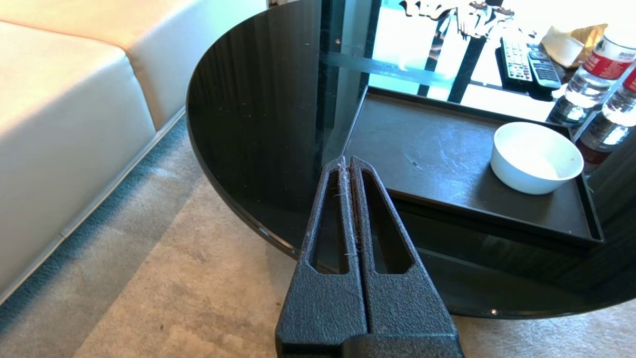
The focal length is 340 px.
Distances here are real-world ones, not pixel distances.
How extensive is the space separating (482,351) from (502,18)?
2.732 feet

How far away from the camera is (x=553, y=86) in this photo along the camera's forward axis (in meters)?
0.668

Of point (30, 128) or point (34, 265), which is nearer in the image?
point (30, 128)

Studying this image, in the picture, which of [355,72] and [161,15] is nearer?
[355,72]

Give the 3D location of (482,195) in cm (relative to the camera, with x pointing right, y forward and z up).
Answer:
(22.9, 47.6, -2.3)

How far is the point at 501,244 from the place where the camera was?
1.401 ft

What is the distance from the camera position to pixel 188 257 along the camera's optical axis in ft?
2.880

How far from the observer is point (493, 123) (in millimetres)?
589

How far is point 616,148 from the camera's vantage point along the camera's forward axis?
0.560m

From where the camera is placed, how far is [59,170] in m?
0.705

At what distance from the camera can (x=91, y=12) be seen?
2.947 ft

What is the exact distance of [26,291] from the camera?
2.687 ft

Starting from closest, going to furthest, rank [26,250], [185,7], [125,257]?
[26,250] < [125,257] < [185,7]

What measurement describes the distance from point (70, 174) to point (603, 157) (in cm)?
100.7

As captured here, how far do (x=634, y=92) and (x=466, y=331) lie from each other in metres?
0.567

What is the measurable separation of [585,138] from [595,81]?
112mm

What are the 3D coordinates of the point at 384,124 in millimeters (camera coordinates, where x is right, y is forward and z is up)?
(110, 576, 90)

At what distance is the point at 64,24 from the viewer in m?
0.856

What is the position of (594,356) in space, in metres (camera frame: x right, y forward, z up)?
(0.615, 0.750, -0.394)

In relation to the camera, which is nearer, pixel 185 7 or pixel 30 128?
pixel 30 128

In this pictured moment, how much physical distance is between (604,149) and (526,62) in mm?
257

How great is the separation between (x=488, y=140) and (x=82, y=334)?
2.993 ft

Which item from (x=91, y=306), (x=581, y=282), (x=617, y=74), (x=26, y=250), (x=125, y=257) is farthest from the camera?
(x=125, y=257)
